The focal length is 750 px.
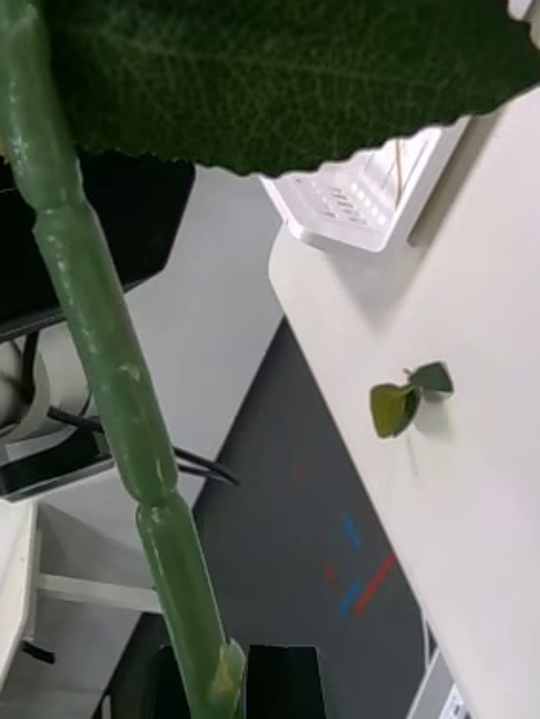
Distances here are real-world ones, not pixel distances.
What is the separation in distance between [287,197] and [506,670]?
50.8 centimetres

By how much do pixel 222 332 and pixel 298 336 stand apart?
6.296 feet

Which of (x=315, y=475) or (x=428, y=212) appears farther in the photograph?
(x=315, y=475)

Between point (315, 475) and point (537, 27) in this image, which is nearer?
point (537, 27)

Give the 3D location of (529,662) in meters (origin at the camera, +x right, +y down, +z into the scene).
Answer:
(0.173, 0.202, 0.528)

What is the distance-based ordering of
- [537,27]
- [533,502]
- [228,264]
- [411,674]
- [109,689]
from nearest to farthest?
[533,502] < [537,27] < [411,674] < [228,264] < [109,689]

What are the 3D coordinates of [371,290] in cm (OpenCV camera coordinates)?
(11.2, -7.8, 84.2)

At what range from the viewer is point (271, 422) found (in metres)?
2.851

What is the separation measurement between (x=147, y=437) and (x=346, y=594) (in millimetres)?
2188

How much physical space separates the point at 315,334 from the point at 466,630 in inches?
17.23

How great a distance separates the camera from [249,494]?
114.38 inches

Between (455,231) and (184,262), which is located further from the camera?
(184,262)

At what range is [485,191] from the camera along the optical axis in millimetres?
686

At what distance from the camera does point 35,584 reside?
2.841 metres

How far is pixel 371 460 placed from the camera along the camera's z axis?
766mm

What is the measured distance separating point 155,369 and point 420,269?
7.281 feet

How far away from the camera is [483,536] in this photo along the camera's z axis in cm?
59.3

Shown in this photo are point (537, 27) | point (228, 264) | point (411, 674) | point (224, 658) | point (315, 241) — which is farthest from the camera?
point (228, 264)

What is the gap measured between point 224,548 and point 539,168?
256.7cm

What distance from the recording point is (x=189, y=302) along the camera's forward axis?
9.099 ft

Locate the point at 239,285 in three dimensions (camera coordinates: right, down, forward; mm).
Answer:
(-116, -281, 2797)

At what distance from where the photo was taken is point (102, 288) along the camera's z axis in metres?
0.069

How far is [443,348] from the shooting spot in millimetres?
694
